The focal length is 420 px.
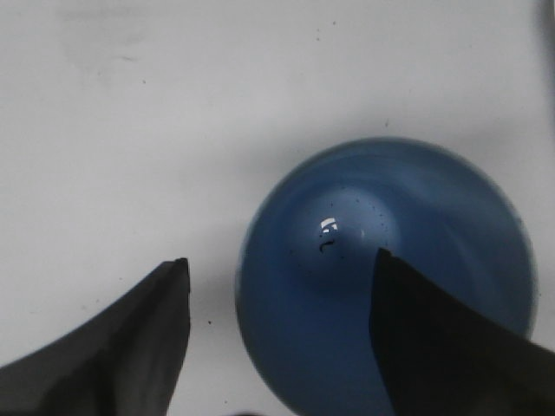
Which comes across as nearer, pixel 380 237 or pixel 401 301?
pixel 401 301

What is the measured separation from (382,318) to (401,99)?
0.355 ft

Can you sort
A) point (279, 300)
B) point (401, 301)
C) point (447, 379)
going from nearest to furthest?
point (447, 379) → point (401, 301) → point (279, 300)

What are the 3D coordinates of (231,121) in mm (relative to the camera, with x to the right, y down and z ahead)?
(-21, -30, 188)

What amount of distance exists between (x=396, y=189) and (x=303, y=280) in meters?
0.06

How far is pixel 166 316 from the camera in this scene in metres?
0.10

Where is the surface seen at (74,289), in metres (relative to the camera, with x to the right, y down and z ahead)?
(-0.089, 0.044, 0.187)

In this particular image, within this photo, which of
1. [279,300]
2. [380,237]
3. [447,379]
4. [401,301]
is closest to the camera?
[447,379]

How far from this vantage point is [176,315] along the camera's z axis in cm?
11.1

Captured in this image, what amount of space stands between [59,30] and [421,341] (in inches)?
7.39

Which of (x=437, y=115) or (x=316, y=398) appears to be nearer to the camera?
(x=316, y=398)

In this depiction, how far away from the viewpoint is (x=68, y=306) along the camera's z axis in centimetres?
18.7

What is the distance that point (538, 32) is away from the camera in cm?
18.9

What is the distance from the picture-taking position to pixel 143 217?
0.614ft

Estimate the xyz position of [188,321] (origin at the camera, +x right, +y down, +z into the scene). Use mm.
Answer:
(-26, 38, 124)

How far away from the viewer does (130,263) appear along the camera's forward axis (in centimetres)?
18.7

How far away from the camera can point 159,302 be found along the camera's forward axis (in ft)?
0.32

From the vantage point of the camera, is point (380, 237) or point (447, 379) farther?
point (380, 237)

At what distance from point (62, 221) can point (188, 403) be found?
0.10m

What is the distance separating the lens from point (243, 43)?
18.8cm

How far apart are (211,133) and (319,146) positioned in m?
0.05

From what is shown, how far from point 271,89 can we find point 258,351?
113 mm

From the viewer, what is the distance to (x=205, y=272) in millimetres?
187
